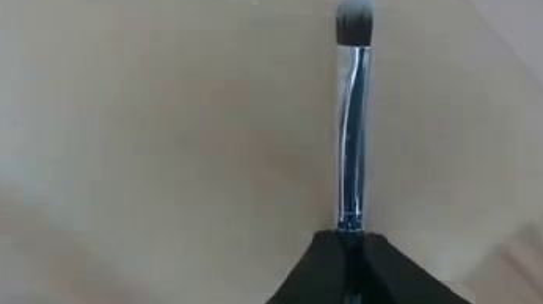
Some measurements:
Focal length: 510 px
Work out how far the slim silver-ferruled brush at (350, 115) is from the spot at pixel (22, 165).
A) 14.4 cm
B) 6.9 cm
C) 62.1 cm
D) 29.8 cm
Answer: B
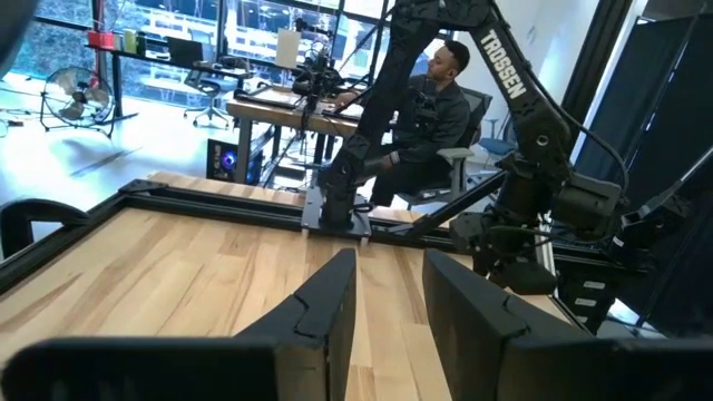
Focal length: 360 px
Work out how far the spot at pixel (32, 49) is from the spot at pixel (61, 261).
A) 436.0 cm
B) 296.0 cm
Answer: A
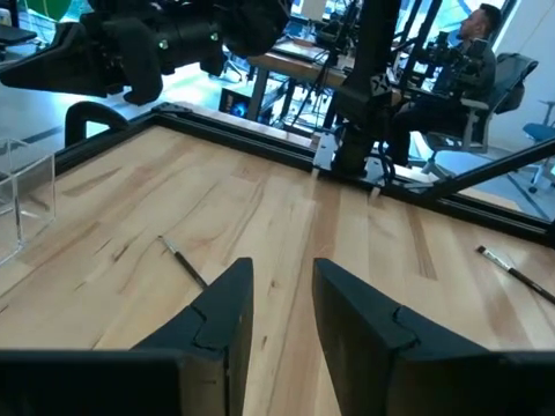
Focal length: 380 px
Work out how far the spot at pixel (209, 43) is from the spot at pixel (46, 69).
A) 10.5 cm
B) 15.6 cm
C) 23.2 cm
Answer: B
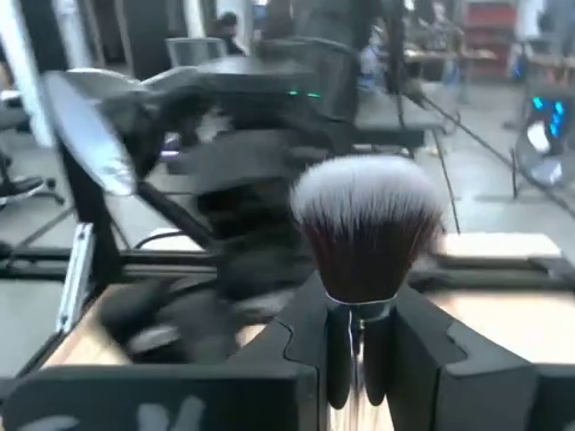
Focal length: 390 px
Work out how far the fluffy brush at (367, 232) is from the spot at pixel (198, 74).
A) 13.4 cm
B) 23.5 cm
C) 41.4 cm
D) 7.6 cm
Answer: C
